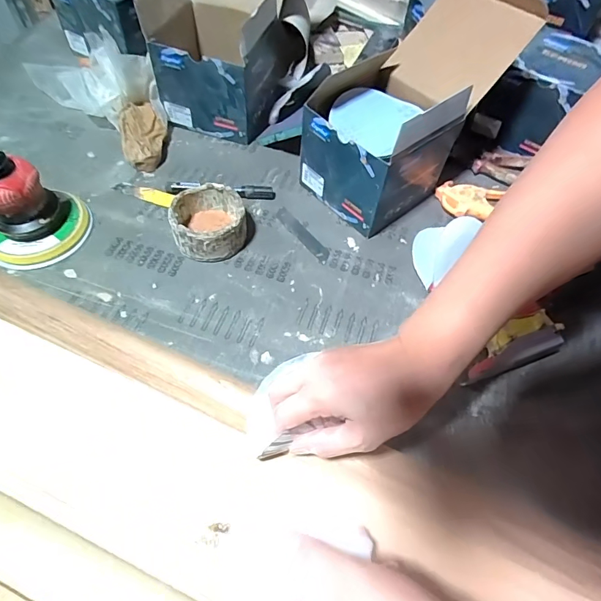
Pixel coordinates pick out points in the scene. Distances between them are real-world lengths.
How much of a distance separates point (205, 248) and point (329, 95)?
0.727 feet

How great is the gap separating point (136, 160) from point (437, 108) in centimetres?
37.1

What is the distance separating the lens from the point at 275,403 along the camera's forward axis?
1.013ft

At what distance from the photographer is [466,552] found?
31.0 centimetres

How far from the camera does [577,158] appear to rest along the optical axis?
0.249m

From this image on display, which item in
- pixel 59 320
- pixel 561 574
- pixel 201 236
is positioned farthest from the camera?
pixel 201 236

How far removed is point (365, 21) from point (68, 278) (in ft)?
2.308

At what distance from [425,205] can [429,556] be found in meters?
0.403

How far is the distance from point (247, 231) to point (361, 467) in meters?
0.296

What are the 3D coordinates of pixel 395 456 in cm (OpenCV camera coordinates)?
(7.5, 12.4, 33.1)

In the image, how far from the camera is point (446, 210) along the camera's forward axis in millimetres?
547

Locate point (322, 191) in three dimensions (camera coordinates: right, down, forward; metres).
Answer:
(0.027, -0.138, 0.527)

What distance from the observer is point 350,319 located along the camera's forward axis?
44.8 centimetres

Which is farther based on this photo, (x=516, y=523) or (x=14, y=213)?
(x=14, y=213)

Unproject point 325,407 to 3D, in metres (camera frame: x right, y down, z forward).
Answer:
(0.016, 0.071, 0.275)

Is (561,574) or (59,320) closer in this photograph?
(561,574)

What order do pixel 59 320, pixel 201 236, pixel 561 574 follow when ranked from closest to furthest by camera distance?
pixel 561 574 → pixel 59 320 → pixel 201 236

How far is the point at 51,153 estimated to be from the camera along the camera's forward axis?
559mm

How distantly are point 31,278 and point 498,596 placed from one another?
521 millimetres

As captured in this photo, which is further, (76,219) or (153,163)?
(153,163)

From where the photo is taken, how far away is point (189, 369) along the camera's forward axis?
1.192 feet

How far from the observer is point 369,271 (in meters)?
0.483

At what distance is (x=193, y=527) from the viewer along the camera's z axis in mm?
312
